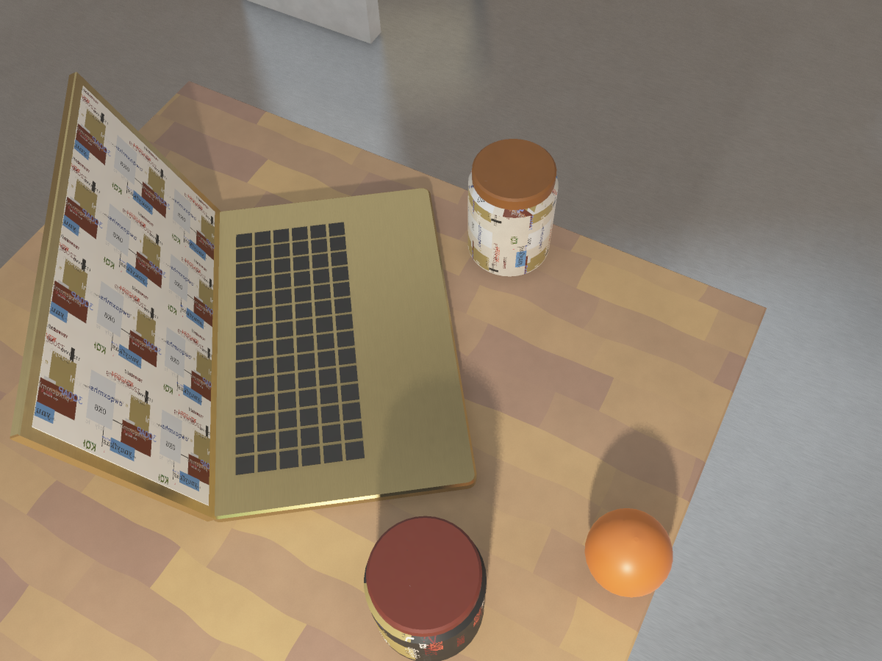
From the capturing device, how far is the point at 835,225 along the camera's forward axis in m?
1.69

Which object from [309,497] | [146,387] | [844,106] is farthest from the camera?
[844,106]

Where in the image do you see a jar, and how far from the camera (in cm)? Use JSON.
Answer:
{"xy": [425, 588], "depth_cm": 54.3}

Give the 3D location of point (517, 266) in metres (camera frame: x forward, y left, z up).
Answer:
(0.779, -0.075, 0.063)

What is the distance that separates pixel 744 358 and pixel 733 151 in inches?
47.52

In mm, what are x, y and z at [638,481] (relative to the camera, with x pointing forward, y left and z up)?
(685, -169, -130)

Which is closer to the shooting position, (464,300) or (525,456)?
(525,456)

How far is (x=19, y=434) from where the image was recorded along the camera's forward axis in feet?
1.63

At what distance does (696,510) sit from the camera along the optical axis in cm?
137.5

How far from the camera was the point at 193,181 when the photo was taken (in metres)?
0.88

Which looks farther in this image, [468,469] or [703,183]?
[703,183]

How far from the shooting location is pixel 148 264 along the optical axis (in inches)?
26.94

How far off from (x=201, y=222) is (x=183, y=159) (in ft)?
0.47

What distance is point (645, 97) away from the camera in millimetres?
1904

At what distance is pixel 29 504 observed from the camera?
2.255 feet

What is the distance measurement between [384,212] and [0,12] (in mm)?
1862

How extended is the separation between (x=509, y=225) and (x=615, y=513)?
0.888 ft

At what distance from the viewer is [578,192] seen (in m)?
1.75
